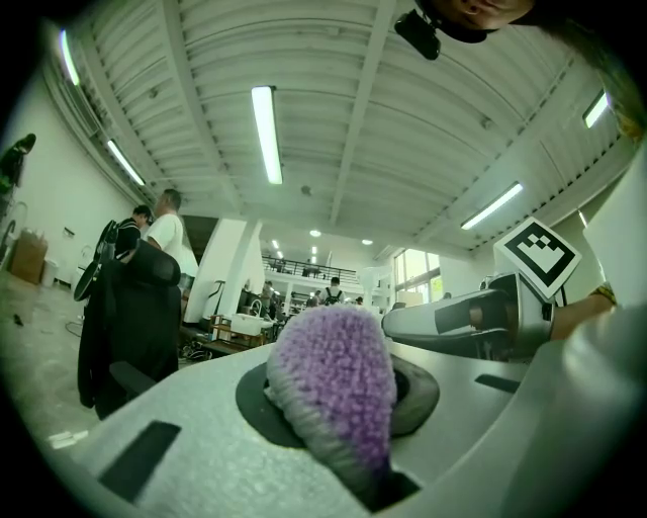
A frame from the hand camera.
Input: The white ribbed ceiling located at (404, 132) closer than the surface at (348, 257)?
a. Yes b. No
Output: a
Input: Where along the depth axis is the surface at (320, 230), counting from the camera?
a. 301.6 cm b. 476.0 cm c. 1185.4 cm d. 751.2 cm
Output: a
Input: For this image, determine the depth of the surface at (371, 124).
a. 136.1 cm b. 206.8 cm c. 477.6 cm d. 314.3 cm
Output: a
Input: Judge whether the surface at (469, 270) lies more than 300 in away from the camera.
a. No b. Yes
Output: a
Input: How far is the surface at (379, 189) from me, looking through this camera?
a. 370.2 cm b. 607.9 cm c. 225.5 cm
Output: c
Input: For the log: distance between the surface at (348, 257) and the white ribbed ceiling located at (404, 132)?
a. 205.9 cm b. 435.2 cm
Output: b
